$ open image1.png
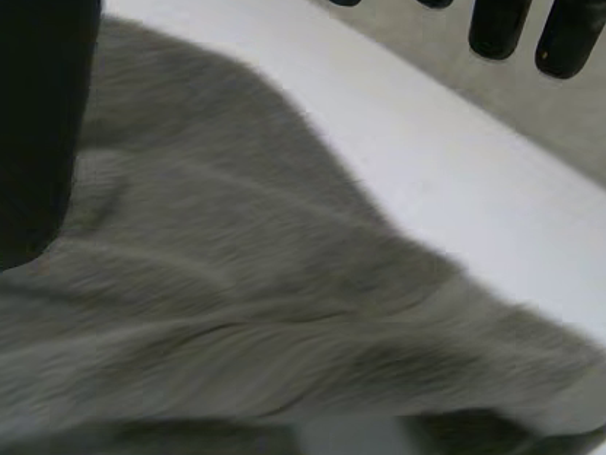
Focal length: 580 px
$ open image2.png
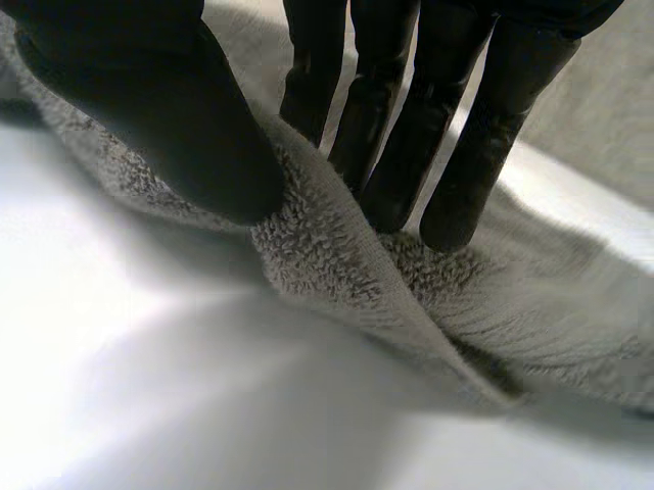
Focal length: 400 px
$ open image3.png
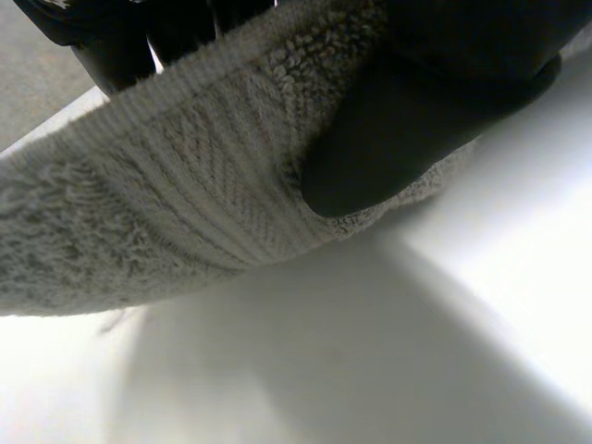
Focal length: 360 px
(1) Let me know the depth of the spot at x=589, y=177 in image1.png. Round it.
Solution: Approx. 61 centimetres
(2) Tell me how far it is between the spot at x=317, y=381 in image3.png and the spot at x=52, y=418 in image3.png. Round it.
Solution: Approx. 14 centimetres
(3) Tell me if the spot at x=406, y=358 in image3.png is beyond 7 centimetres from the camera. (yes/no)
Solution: Yes
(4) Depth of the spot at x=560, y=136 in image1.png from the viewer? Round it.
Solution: Approx. 62 centimetres
